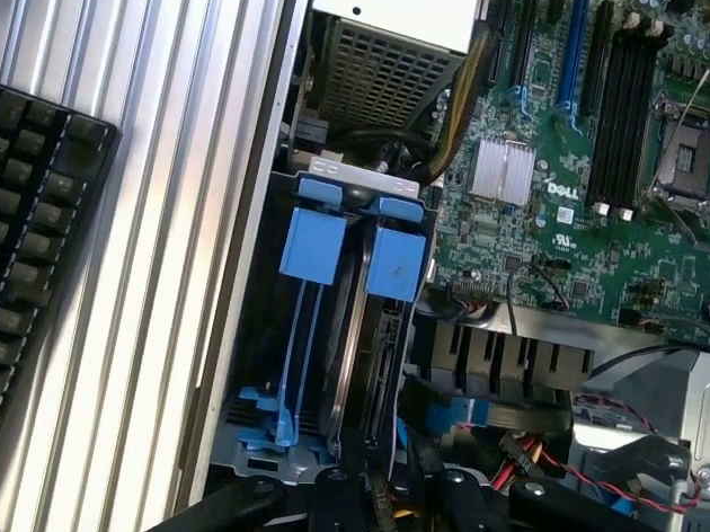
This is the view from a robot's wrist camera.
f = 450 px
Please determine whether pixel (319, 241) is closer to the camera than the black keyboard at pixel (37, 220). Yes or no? yes
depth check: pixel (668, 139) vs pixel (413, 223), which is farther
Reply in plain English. My answer is pixel (668, 139).
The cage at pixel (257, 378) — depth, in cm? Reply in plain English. The cage at pixel (257, 378) sits about 20.2 centimetres away.
